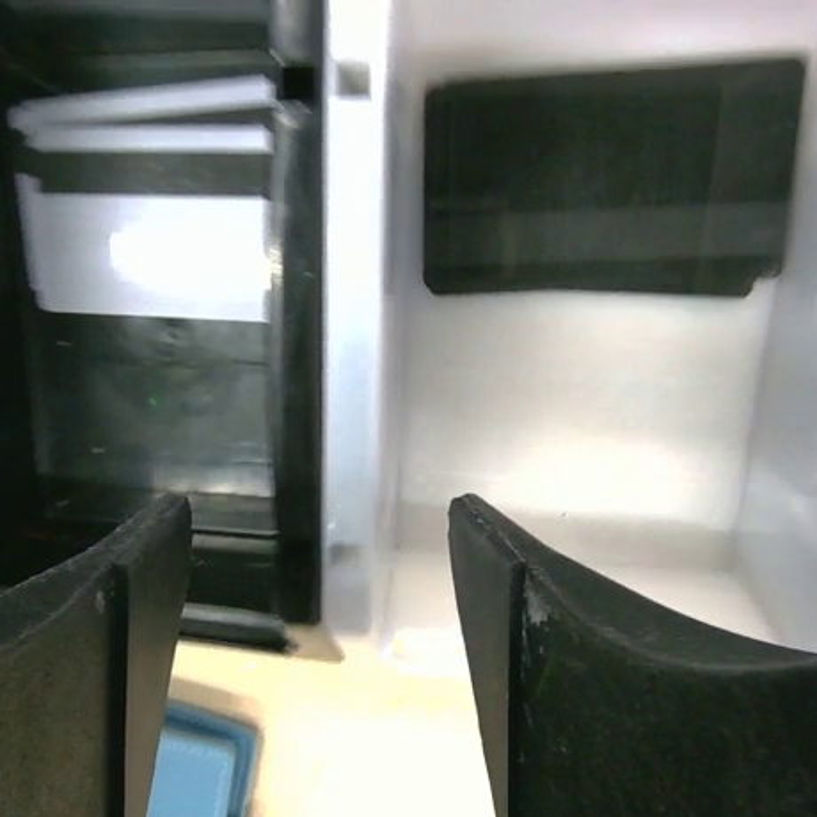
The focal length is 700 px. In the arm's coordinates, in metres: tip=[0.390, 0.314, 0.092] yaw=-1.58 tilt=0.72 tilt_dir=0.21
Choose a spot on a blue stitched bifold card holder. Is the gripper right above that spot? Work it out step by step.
Blue stitched bifold card holder: at (208, 750)
Going straight down, the gripper lands at: (319, 509)
Offset right in the image ≈ -0.051 m
Offset up in the image ≈ -0.106 m
Image right, in the arm's axes = (cos(yaw), sin(yaw)) = (cos(-1.58), sin(-1.58)) = (-0.009, -1.000)
Image up, in the arm's axes = (-sin(yaw), cos(yaw)) = (1.000, -0.009)
Move = offset right × image right + offset up × image up = -0.051 × (-0.009, -1.000) + (-0.106) × (1.000, -0.009) = (-0.106, 0.052) m
Goal = tip + move = (0.390, 0.314) + (-0.106, 0.052) = (0.284, 0.366) m
Distance to move = √((-0.106)² + 0.052²) = 0.118 m
Lined up (within 0.02 m)? 0.118 ≥ 0.02, so no
